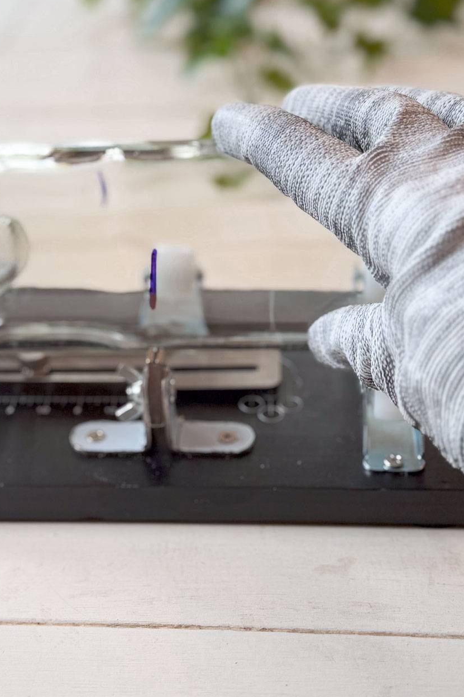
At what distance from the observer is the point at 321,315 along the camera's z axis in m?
0.45

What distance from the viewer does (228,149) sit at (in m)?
0.37

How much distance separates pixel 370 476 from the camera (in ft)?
1.34

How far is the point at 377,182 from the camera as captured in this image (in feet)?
1.02

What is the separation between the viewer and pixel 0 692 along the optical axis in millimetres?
342

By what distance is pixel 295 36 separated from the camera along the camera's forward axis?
104cm

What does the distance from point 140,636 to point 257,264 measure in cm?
23

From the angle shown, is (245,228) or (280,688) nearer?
(280,688)

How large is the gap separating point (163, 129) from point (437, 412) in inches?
23.1

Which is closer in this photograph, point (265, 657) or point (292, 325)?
point (265, 657)

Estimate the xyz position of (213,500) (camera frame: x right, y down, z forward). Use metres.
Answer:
(-0.01, 0.06, 0.41)

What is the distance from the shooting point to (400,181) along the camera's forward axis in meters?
0.31

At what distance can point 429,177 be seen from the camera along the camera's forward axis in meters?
0.30

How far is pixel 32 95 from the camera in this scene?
0.87 m

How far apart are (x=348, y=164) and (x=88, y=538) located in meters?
0.19

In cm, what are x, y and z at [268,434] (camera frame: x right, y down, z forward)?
(2, 4, 43)

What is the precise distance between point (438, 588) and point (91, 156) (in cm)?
23

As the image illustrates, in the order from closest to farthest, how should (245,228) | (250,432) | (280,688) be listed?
(280,688) < (250,432) < (245,228)

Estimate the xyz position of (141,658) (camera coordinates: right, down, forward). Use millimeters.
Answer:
(-32, 109, 353)

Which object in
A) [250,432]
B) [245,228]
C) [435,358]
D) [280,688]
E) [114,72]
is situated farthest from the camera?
[114,72]

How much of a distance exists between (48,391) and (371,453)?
150mm

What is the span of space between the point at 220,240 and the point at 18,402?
5.1 inches

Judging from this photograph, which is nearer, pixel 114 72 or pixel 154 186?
pixel 154 186
